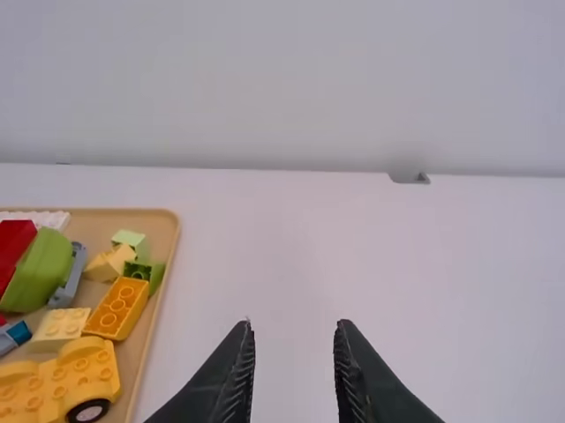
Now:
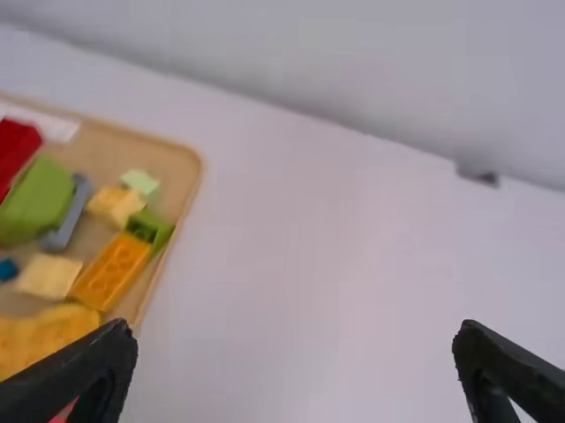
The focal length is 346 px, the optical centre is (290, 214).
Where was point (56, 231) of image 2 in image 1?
[62, 287]
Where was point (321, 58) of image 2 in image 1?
[256, 121]
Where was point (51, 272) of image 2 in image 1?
[64, 320]
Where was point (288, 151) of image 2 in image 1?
[249, 195]
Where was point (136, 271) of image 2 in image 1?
[139, 304]
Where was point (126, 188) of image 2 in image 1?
[118, 244]
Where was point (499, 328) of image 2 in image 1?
[465, 279]
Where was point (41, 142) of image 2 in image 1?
[37, 231]
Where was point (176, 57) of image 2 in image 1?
[140, 152]
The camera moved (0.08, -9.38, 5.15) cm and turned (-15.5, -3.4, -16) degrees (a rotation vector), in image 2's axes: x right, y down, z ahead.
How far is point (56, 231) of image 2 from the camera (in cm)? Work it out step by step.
In image 1: (62, 287)
Lens distortion: small
Corrected for the turn = (62, 287) rotated by (15.5, 3.4, 16) degrees = (91, 132)
Parallax in y = 132 - 231 = -99 px
Pixels from centre = 132 - 214 = -82 px
Depth = (focal length * move down - pixels from centre * move ahead) / parallax = (346 * (-9.38) - (-82) * 5.15) / (-99) = (-3245.48 - (-422.3)) / (-99) = -2823.18 / (-99) = 28.5 cm
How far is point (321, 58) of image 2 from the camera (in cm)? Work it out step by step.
In image 1: (256, 121)
Lens distortion: small
Corrected for the turn = (256, 121) rotated by (15.5, 3.4, 16) degrees = (318, 8)
Parallax in y = 8 - 58 = -50 px
Pixels from centre = 8 - 214 = -206 px
Depth = (focal length * move down - pixels from centre * move ahead) / parallax = (346 * (-9.38) - (-206) * 5.15) / (-50) = (-3245.48 - (-1060.9)) / (-50) = -2184.58 / (-50) = 43.7 cm
